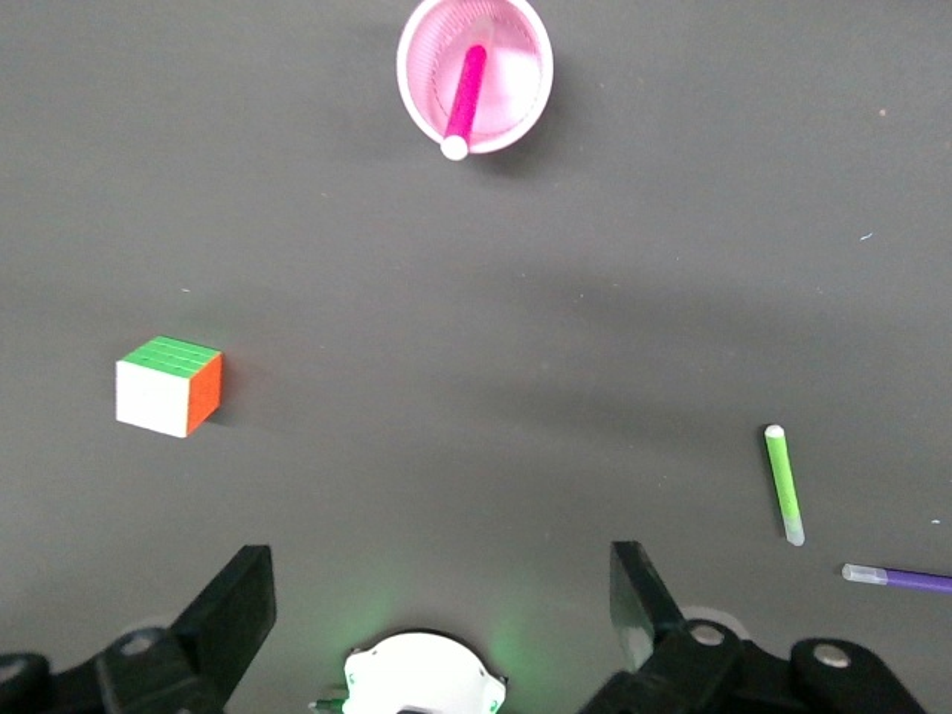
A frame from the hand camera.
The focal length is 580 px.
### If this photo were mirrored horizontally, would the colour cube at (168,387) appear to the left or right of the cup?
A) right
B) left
A)

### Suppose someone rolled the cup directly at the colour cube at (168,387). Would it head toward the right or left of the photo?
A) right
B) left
B)

